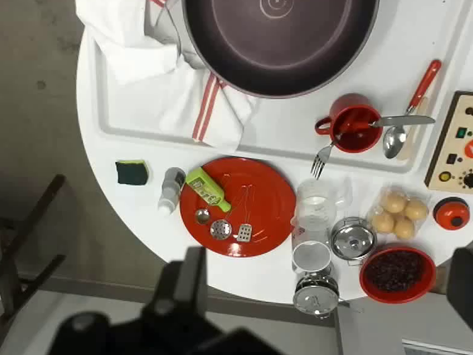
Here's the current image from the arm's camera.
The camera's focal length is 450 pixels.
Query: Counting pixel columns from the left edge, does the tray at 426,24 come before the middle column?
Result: no
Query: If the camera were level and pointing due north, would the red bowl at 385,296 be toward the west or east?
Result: east
